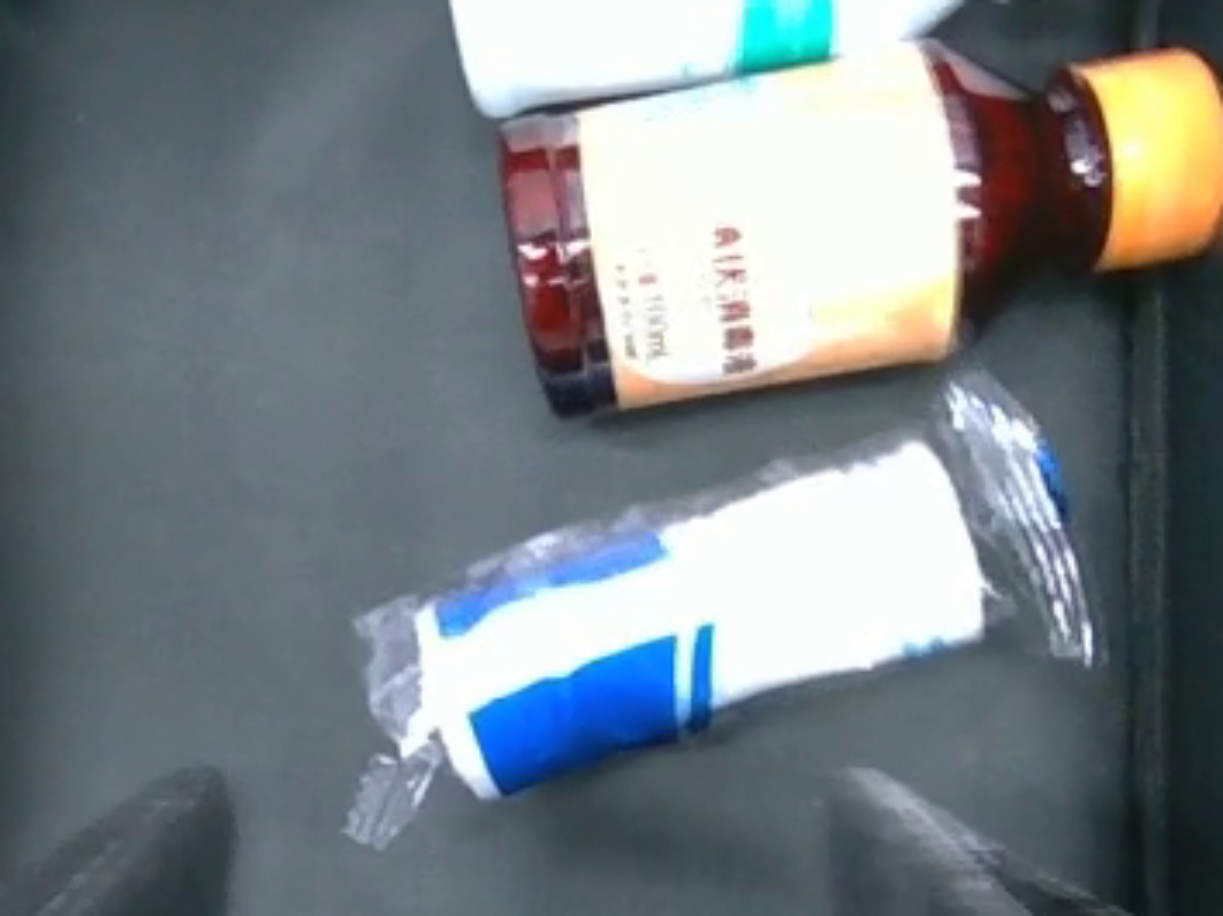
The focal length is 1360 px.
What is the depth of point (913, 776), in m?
0.224
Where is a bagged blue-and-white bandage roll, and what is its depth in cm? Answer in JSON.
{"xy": [589, 648], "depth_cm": 19.7}
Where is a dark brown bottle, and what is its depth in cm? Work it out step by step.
Location: (758, 233)
Edge pixels: (850, 62), (902, 361)
Size in the image = √((902 − 850)² + (361 − 62)²) = 303 px
Real size ≈ 4.2 cm
Distance from the camera = focal length × real size / size in the image = 1360 × 4.2 / 303 = 18.9 cm
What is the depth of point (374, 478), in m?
0.239
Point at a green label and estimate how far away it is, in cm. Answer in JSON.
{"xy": [789, 25], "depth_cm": 18.6}
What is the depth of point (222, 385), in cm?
24.3
